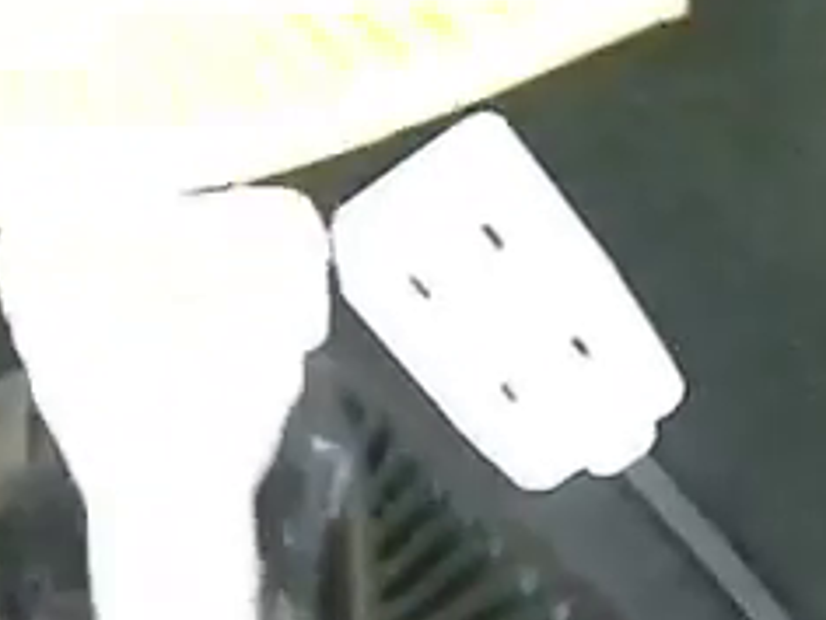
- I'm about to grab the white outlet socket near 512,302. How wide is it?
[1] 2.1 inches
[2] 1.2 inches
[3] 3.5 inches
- 2
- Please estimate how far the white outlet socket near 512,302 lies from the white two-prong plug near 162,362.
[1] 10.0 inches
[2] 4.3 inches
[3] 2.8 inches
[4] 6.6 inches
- 2
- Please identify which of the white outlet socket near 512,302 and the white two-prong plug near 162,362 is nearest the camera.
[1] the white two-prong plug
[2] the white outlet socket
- 1
